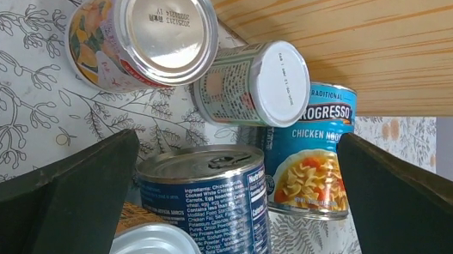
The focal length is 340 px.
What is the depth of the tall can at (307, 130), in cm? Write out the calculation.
Actual span ≈ 10.9 cm
Endpoints: (301, 216), (312, 82)
Apparent span = √((312 - 301)² + (216 - 82)²) = 134 px
Distance from the camera = focal length · actual span / apparent span = 340 · 10.9 / 134 = 27.7 cm
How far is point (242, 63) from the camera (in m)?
0.24
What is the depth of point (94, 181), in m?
0.11
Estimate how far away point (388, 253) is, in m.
0.10
